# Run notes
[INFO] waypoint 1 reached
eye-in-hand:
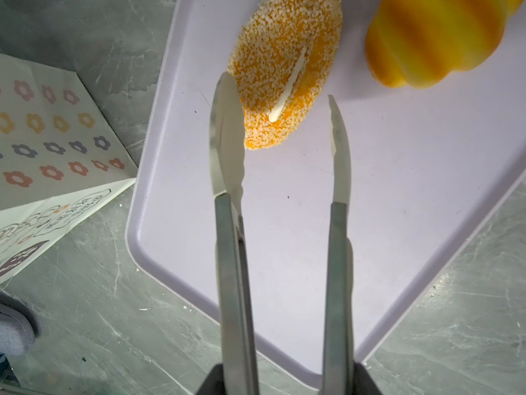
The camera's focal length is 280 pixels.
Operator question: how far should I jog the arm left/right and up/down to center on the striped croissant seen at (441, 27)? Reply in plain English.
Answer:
To point right at the striped croissant seen at (441, 27), I need to shift 8.1 cm to the right and 10.2 cm up.
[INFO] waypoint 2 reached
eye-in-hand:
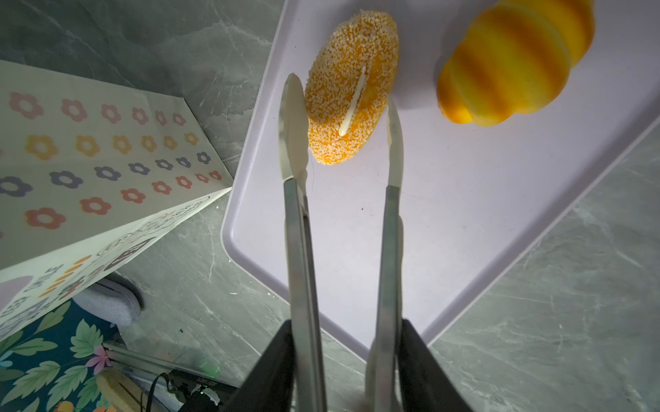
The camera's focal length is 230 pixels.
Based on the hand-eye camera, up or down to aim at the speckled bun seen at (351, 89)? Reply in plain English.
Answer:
Seen from the hand camera, aiming at the speckled bun seen at (351, 89) calls for a shift up.
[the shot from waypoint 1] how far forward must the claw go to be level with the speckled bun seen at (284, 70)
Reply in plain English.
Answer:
The approach depth from the fingertips to the speckled bun seen at (284, 70) is about 13.4 cm.
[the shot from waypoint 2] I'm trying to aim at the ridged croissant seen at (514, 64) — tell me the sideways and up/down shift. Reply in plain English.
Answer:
Before approaching the ridged croissant seen at (514, 64), the arm must first move 9.8 cm to the right and 9.2 cm up.
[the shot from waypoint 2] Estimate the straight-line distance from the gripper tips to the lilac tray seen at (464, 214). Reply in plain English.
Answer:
Measured at the fingertips, my distance to the lilac tray seen at (464, 214) is 15.8 cm.
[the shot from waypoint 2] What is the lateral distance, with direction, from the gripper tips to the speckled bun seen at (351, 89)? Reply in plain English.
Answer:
To line the gripper up with the speckled bun seen at (351, 89), it needs to move 0.6 cm to the right.
